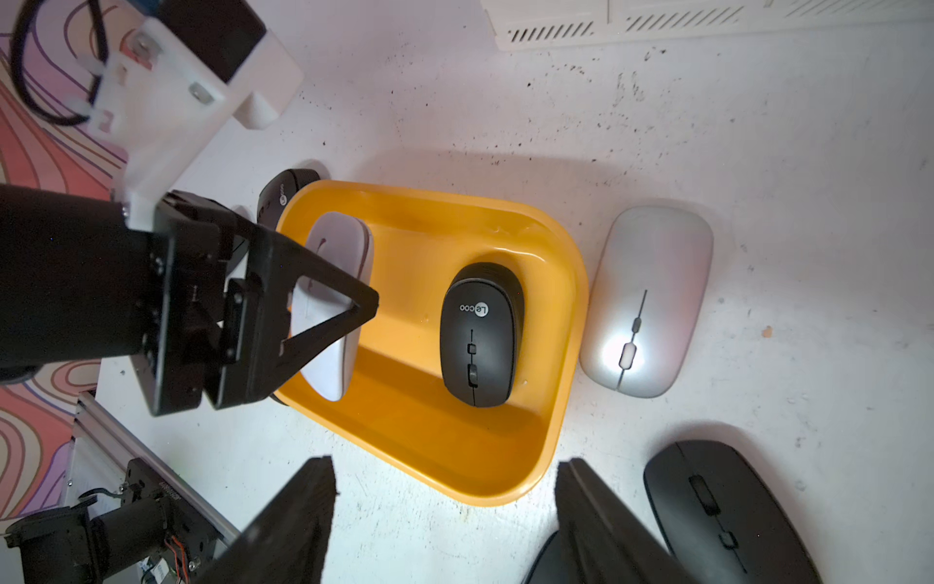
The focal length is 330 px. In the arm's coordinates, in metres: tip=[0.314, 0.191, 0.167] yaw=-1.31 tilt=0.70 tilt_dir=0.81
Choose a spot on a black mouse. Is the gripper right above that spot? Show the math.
Black mouse: pixel (484, 301)
Where the gripper would land: (541, 391)
Error right in the image ~ -0.032 m
Error up in the image ~ 0.059 m
Image right, in the arm's axes = (cos(yaw), sin(yaw)) = (cos(-1.31), sin(-1.31)) = (0.258, -0.966)
Image up, in the arm's axes = (-sin(yaw), cos(yaw)) = (0.966, 0.258)
Move = error right * image right + error up * image up = -0.032 * (0.258, -0.966) + 0.059 * (0.966, 0.258) = (0.049, 0.046) m
Target = tip + move = (0.314, 0.191) + (0.049, 0.046) = (0.363, 0.237) m
Length of the move = sqrt(0.049**2 + 0.046**2) = 0.067 m
Lined up (within 0.02 m)? 0.067 >= 0.02, so no
